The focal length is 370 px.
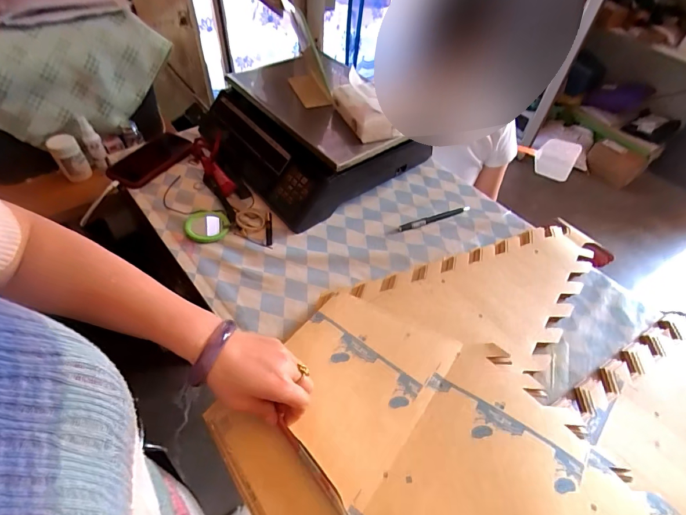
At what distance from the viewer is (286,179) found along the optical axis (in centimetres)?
63.5

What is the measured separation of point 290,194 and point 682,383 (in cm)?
60.6

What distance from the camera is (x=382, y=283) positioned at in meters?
0.559

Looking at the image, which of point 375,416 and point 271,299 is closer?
point 375,416

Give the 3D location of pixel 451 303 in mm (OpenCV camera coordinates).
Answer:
(157, 67, 541)

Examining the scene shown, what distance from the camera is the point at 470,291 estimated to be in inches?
22.08

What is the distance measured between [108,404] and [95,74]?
87.7cm

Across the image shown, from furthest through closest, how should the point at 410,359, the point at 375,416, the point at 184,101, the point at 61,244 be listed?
the point at 184,101 > the point at 410,359 > the point at 375,416 > the point at 61,244

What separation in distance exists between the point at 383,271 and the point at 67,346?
437mm

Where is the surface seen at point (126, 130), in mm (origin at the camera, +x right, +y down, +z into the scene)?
(-522, -306, 905)

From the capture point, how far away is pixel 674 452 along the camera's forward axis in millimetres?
424

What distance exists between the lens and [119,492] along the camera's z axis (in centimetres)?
18.2

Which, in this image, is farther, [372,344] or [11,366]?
[372,344]

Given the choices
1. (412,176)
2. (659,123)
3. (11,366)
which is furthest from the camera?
(659,123)

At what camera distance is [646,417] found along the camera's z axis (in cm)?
44.7

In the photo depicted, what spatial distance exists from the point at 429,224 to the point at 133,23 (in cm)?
81.4

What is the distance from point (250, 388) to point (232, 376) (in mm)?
21

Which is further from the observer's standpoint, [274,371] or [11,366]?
[274,371]

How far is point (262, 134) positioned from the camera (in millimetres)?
685

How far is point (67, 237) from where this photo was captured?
1.162ft

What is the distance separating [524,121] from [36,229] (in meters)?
2.553

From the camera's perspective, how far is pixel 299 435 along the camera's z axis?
1.280 feet

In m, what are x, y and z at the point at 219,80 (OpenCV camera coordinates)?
(-0.723, -1.039, 2.195)
